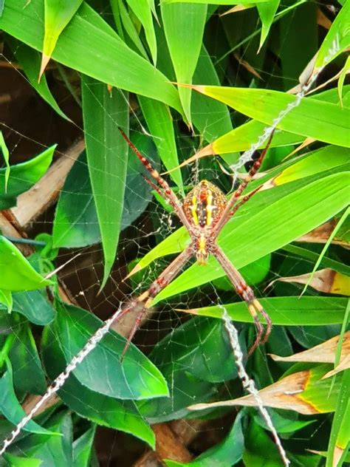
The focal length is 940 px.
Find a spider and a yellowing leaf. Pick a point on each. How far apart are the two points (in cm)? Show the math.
Spider: pixel (203, 239), depth ≈ 20.8 cm
Yellowing leaf: pixel (292, 394), depth ≈ 21.1 cm
Offset across the image ≈ 4.0 cm
Depth offset = 21.1 − 20.8 = 0.3 cm
Total distance = √(offset across the image² + depth offset²) = √(4.0² + 0.3²) = 4.0 cm
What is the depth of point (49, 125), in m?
0.263
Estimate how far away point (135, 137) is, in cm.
22.0
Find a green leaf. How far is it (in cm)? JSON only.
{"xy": [105, 160], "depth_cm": 20.4}
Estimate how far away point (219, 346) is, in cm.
22.4
